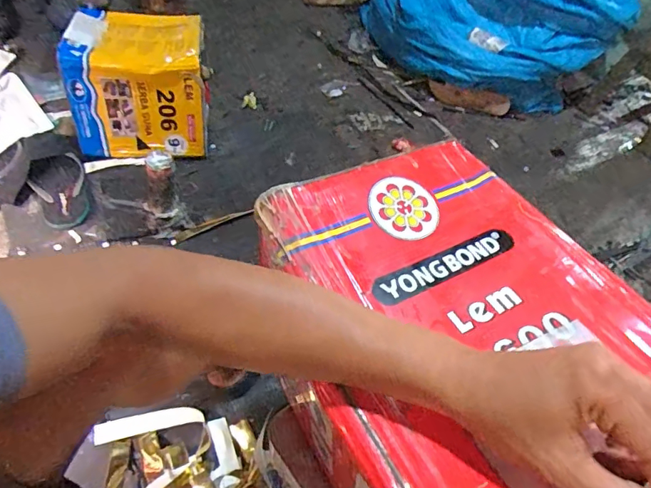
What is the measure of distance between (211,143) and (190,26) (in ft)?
0.82

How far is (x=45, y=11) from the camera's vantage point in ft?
4.05

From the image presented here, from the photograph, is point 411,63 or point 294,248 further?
point 411,63

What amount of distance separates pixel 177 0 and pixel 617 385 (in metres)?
1.70

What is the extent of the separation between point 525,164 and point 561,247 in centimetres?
89.6

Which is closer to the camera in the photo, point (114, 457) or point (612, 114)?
point (114, 457)

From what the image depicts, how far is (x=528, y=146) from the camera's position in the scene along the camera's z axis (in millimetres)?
1280

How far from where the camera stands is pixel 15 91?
1087 millimetres

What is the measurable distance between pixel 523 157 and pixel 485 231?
92.8cm

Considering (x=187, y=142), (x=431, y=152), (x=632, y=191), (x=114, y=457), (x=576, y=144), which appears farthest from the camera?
(x=576, y=144)

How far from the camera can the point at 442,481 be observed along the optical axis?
0.30 m

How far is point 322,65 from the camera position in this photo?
1360 millimetres

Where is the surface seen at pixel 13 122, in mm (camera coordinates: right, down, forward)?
(-673, -263, 1021)

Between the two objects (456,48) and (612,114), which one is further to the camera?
(612,114)

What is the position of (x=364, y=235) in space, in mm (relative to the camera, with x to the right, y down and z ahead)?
(34, -7, 418)

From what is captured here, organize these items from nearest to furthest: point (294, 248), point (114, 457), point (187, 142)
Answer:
1. point (294, 248)
2. point (114, 457)
3. point (187, 142)

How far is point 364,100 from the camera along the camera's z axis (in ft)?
4.23

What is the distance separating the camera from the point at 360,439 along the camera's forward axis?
31.6 cm

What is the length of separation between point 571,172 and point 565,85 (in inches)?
9.71

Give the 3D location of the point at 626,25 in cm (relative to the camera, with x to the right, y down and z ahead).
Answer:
(70.5, -51.3, 113.6)

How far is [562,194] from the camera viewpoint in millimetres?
1181

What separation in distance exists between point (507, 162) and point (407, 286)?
0.97 meters

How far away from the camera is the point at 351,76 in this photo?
1339 millimetres
